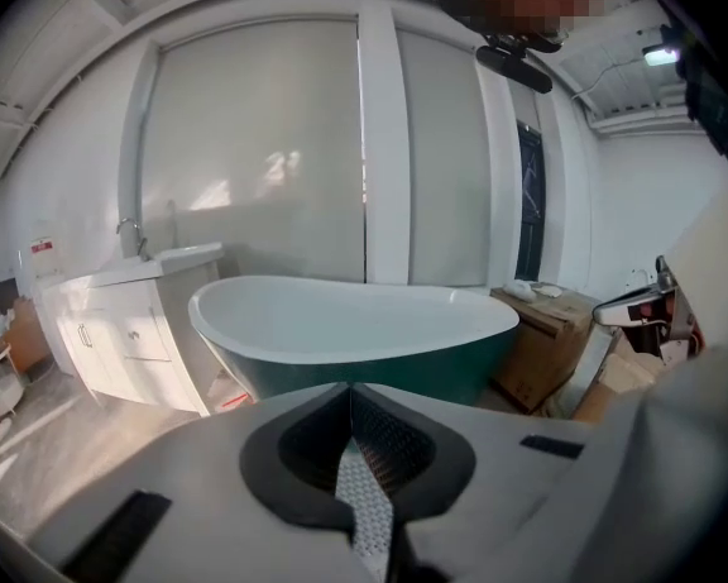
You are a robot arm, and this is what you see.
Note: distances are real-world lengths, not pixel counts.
The point at [307, 208] and the point at [314, 361] are 96 centimeters apart.
The point at [492, 339] lies at a distance from the point at [383, 306] of about 58 centimeters.
The point at [314, 361] lies at roughly 34 centimeters from the camera.
